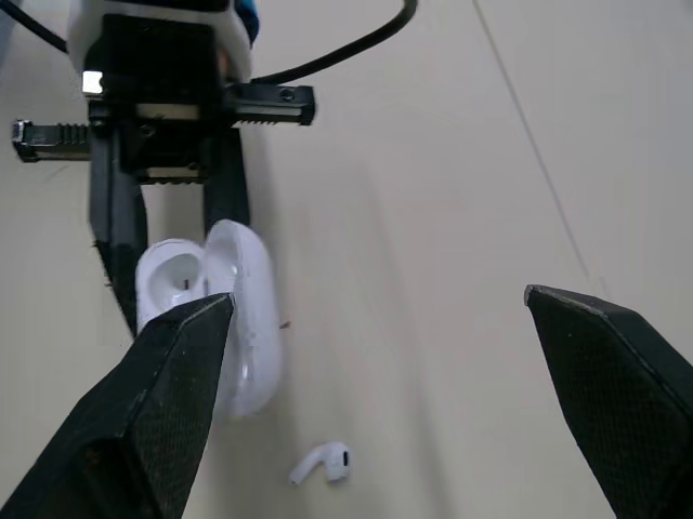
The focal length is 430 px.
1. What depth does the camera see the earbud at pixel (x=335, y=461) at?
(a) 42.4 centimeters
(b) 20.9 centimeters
(b) 20.9 centimeters
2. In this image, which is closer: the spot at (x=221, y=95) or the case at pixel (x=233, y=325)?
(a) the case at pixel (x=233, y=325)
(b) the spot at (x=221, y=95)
(a) the case at pixel (x=233, y=325)
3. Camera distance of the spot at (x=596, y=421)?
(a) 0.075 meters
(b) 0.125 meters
(a) 0.075 meters
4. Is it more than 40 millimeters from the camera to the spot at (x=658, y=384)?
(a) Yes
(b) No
(a) Yes
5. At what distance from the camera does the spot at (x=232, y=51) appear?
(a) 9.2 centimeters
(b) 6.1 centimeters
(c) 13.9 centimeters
(c) 13.9 centimeters
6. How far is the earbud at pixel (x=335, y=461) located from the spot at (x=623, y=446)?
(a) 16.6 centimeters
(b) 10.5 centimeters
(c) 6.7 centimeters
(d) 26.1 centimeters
(a) 16.6 centimeters
